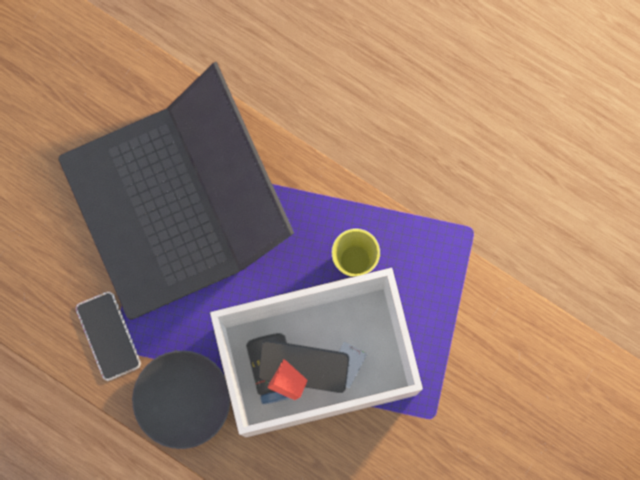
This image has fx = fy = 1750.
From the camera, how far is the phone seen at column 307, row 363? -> About 2.92 m
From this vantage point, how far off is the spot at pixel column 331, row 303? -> About 3.03 m
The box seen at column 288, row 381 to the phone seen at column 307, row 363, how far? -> About 0.04 m
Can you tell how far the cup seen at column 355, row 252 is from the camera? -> About 3.04 m
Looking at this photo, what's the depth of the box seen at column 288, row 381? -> About 2.91 m
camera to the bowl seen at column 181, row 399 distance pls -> About 3.01 m
